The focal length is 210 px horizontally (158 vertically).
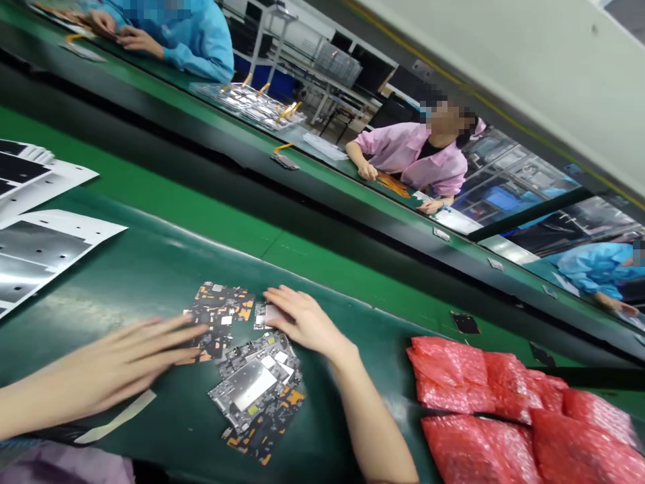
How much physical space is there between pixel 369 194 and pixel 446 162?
1.580 ft

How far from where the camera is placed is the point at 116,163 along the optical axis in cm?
44.1

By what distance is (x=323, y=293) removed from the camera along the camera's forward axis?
1.476 ft

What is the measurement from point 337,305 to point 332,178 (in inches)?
24.24

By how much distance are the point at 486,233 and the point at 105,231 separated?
1311mm

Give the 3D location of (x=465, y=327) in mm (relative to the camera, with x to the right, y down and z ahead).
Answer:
(399, 319, 608)

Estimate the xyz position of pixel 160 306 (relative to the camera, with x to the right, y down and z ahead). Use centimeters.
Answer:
(-24.6, 13.0, 31.7)

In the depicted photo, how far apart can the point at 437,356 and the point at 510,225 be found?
3.070 feet

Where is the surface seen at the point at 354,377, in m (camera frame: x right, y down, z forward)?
(0.044, 0.249, 0.294)

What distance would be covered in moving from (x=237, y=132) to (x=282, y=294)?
762mm

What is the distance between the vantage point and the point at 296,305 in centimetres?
33.1

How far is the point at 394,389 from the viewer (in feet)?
1.33

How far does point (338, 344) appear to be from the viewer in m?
0.31

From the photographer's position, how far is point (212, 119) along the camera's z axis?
28.77 inches

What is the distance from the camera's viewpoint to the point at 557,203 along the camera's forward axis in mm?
887

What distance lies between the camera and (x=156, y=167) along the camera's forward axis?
18.56 inches

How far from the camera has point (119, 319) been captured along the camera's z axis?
0.930 ft
